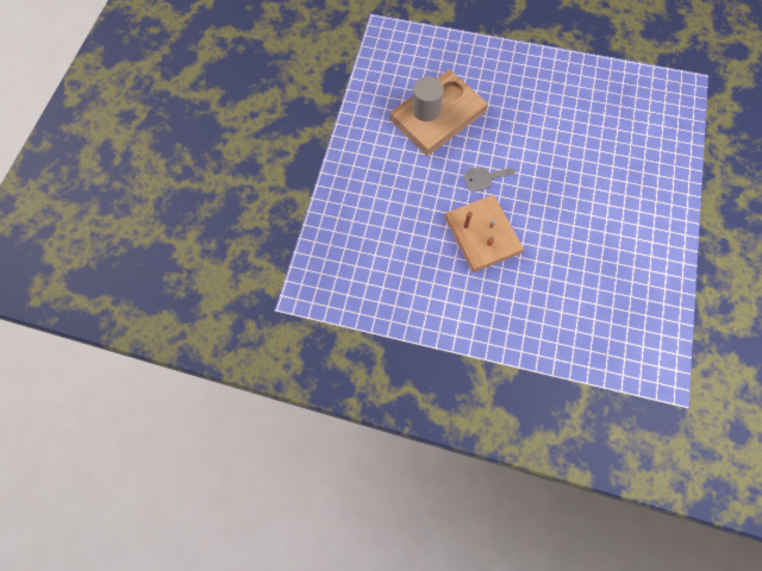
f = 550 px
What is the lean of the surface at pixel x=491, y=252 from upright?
about 89 degrees

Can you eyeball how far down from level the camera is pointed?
about 71 degrees

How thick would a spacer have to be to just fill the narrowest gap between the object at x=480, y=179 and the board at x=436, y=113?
about 0.04m

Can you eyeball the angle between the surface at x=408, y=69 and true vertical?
about 90 degrees

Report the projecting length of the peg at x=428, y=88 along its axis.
about 0.03m

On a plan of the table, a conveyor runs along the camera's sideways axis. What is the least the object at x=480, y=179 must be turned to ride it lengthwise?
about 13 degrees

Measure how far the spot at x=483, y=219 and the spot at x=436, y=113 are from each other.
about 0.13m

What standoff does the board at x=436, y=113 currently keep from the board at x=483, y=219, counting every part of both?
about 0.07m

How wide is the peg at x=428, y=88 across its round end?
about 0.03m

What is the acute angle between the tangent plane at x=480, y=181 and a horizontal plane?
about 0 degrees

